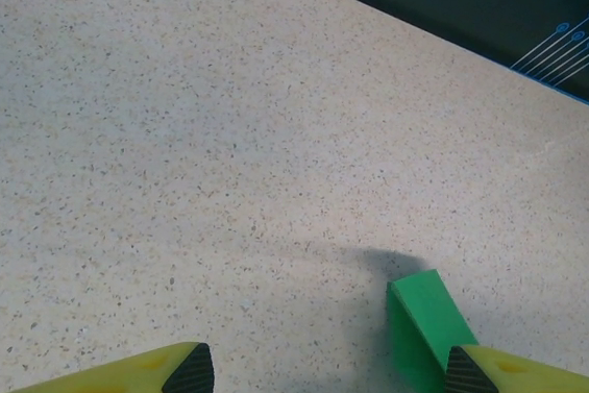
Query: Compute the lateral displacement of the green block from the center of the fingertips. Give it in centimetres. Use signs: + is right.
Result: +8.5
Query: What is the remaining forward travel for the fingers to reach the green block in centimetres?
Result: 21.4
